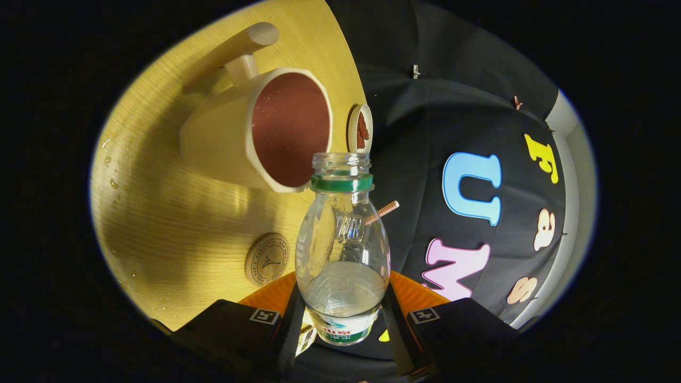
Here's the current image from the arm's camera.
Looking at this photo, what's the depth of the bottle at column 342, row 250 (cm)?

8.7

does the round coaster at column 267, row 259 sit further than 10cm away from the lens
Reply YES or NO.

YES.

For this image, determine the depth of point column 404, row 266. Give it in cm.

55.4

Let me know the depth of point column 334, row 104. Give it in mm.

359

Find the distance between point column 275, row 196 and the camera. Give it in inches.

9.1

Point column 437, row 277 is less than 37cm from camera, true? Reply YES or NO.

NO.

